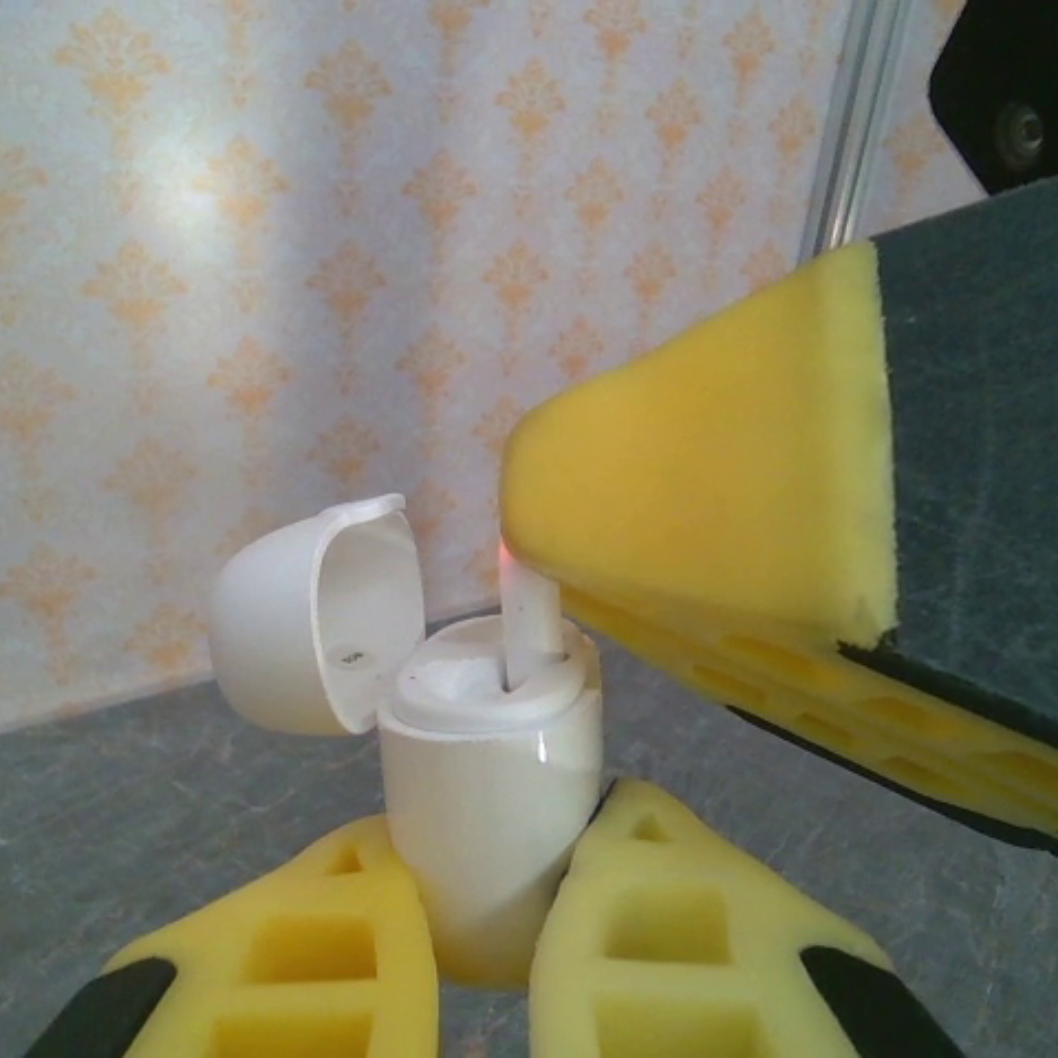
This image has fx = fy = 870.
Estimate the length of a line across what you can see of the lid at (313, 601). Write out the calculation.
Physical size ≈ 2.0 cm
Opposite edges: (298, 524), (340, 733)
Size in the image = √((340 - 298)² + (733 - 524)²) = 213 px
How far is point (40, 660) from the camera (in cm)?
58.6
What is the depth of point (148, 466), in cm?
57.7
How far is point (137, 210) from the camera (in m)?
0.514
